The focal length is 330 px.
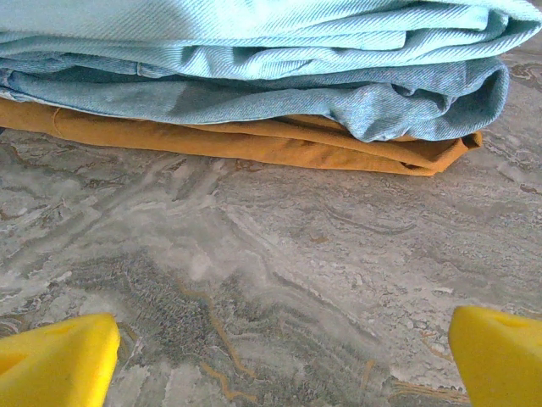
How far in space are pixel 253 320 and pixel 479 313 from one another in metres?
0.101

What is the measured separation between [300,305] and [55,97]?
0.186 meters

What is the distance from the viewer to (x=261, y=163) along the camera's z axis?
220 mm

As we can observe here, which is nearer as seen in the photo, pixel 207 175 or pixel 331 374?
pixel 331 374

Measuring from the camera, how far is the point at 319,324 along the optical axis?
0.154 meters

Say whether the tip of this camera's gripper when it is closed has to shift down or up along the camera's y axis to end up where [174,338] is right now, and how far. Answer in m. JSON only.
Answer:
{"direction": "down", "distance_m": 0.027}

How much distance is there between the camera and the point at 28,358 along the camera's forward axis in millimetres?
68

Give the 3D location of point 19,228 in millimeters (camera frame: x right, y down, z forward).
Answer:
(-154, 15, 197)

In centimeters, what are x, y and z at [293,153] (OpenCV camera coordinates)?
(1.1, -3.1, 20.6)

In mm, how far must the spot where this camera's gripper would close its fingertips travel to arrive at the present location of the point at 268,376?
63

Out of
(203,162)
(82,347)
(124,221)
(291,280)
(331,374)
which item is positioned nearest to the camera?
(82,347)

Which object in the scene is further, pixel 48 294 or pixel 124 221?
pixel 124 221

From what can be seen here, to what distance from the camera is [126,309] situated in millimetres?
163

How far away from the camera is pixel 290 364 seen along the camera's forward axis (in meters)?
0.144

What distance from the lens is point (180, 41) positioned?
150mm

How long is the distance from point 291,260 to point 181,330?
64 millimetres

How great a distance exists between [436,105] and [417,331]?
114 millimetres

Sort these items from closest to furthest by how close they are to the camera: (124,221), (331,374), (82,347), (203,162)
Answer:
(82,347), (331,374), (124,221), (203,162)

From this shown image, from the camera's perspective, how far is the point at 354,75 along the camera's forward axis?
17.0cm

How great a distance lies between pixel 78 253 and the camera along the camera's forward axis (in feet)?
0.605

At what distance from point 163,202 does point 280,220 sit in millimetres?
74

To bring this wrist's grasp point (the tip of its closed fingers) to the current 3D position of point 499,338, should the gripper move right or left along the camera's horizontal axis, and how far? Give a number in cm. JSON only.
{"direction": "right", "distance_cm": 4.8}

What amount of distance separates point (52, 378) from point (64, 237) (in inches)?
5.65

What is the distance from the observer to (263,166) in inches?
8.59

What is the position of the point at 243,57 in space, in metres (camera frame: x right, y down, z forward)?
(-0.016, -0.073, 0.165)

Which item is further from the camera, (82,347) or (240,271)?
(240,271)

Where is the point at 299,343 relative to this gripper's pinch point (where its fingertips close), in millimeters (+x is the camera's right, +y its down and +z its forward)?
(10, 28, 56)
